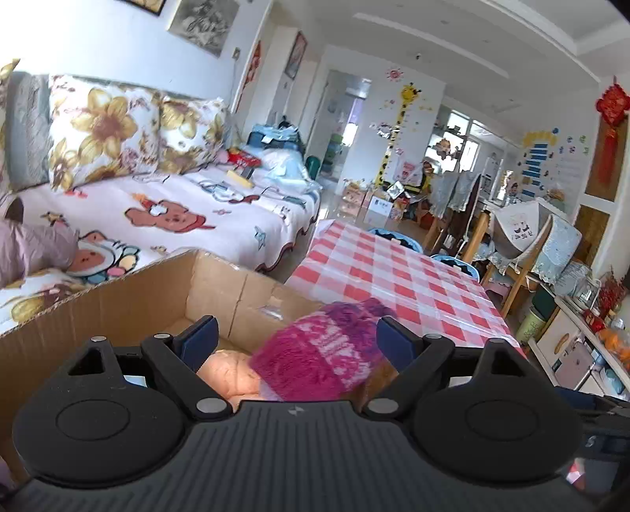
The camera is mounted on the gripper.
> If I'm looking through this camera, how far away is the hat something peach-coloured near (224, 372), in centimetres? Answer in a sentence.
Relative to the camera, the hat something peach-coloured near (224, 372) sits at a depth of 20.1 centimetres.
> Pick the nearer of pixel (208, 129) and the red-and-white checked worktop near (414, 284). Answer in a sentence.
Between pixel (208, 129) and the red-and-white checked worktop near (414, 284), the one closer to the camera is the red-and-white checked worktop near (414, 284).
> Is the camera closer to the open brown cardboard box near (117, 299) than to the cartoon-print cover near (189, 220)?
yes
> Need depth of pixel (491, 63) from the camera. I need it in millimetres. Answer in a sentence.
Seen from the camera, pixel (491, 63) lies at a depth of 2145 millimetres.
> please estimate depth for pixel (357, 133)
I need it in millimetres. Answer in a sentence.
The distance from the camera to pixel (357, 133) is 3921 millimetres.
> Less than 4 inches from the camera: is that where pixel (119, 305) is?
no
